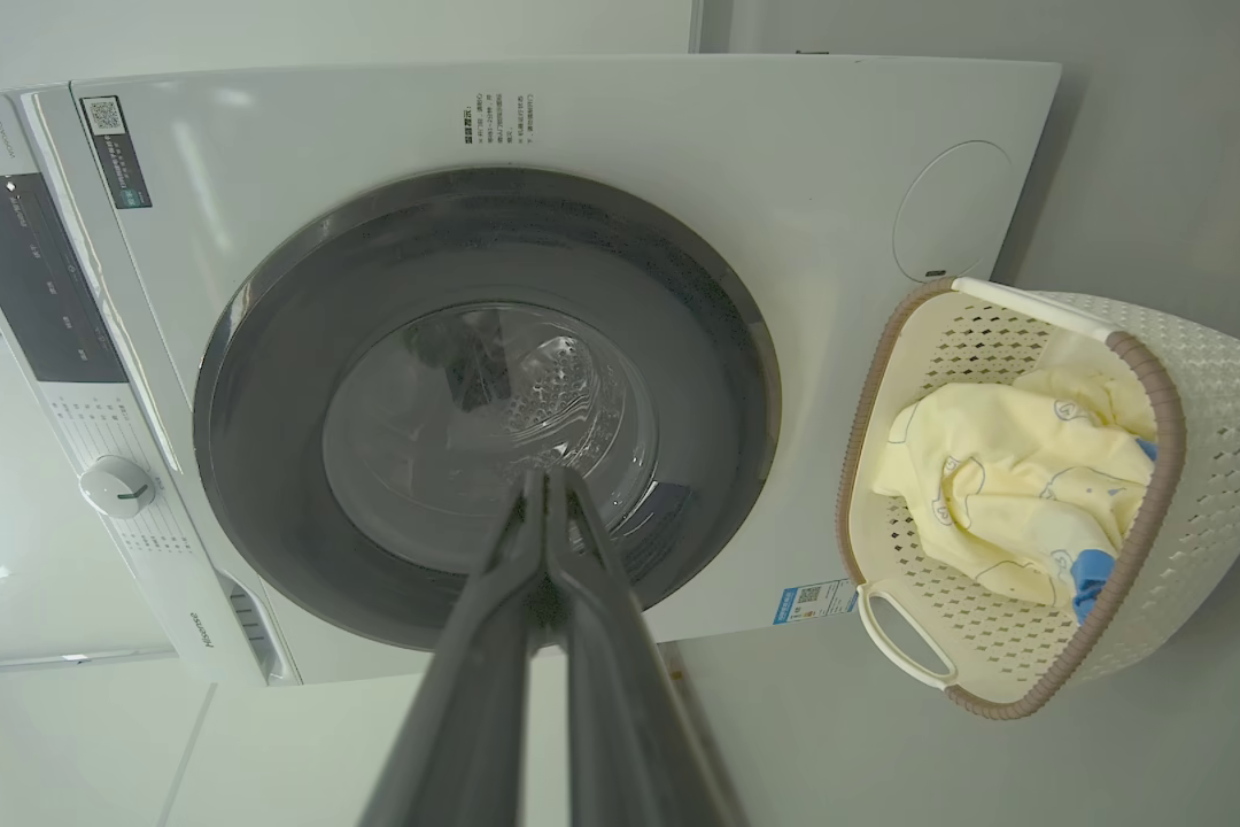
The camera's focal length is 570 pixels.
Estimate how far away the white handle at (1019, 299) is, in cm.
33.6
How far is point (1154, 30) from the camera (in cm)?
36.0
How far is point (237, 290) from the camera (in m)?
0.377
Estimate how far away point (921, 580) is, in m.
0.501
